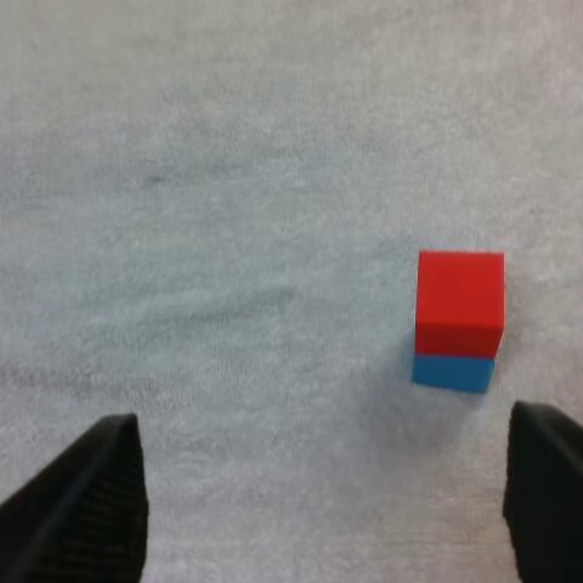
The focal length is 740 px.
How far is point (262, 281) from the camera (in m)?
0.443
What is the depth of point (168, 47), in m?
0.534
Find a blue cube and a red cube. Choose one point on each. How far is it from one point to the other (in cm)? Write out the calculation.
Blue cube: at (453, 373), depth ≈ 38.2 cm
Red cube: at (460, 303), depth ≈ 33.9 cm
Difference across the image ≈ 3.7 cm
Depth difference = 38.2 - 33.9 = 4.3 cm
Straight-line distance = sqrt(difference across the image^2 + depth difference^2) = sqrt(3.7^2 + 4.3^2) = 5.7 cm
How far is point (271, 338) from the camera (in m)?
0.426
